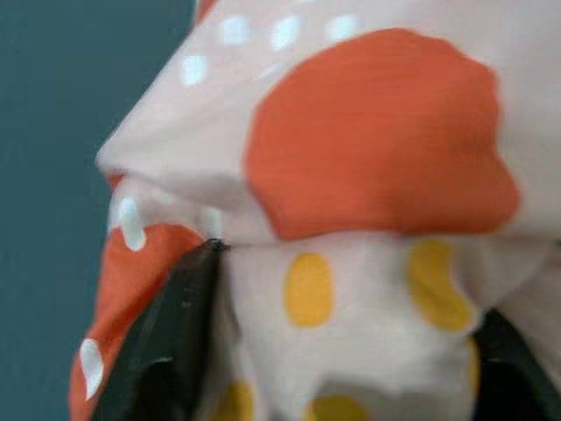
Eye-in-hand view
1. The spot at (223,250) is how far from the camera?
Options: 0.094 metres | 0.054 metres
0.094 metres
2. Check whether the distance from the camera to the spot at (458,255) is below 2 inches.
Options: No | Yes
No
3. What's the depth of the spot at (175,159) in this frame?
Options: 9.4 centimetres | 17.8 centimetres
9.4 centimetres
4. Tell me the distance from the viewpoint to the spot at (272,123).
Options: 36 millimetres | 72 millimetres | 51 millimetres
72 millimetres
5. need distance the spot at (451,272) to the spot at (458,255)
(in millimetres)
3 millimetres.
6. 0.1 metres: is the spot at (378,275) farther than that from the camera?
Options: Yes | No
No
